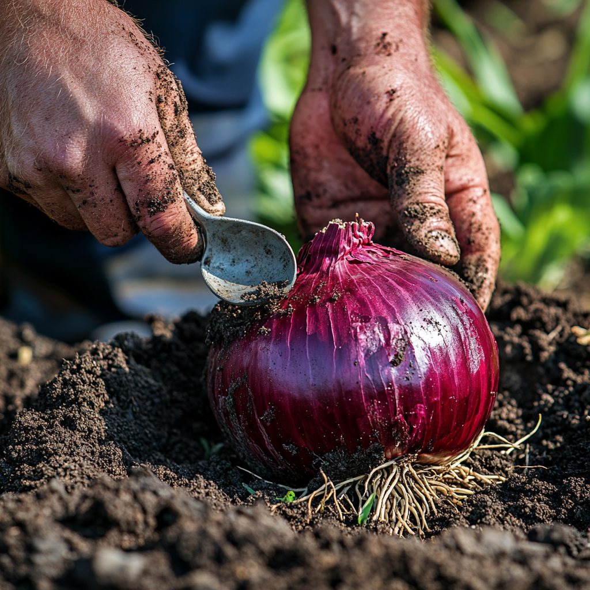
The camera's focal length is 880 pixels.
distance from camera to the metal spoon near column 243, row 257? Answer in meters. Maybe 0.363 meters.
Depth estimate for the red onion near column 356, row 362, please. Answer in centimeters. That's 32.2 centimeters.
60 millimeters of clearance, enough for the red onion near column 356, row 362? no
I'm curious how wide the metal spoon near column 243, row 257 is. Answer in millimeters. About 34 millimeters across.
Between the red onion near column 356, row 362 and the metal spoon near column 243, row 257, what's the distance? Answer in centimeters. Estimated: 7.2 centimeters.
